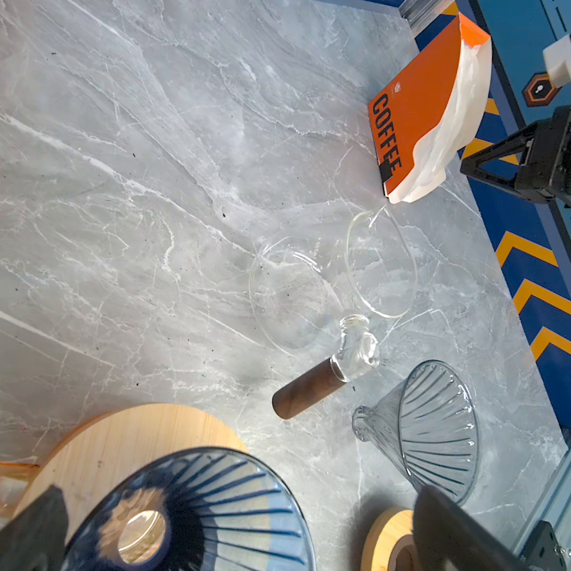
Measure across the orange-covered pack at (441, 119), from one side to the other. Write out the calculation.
Real span ≈ 11.4 cm
Edge pixels: (395, 77), (467, 144)
Span in pixels = √((467 - 395)² + (144 - 77)²) = 98 px
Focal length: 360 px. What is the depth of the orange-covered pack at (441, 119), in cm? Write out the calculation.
Depth = focal length × real span / span in pixels = 360 × 11.4 / 98 = 41.9 cm
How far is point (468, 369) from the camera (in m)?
0.480
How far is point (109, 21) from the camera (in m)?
0.311
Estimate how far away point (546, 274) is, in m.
0.592
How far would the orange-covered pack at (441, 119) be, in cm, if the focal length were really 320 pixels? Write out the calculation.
Depth = focal length × real span / span in pixels = 320 × 11.4 / 98 = 37.2 cm
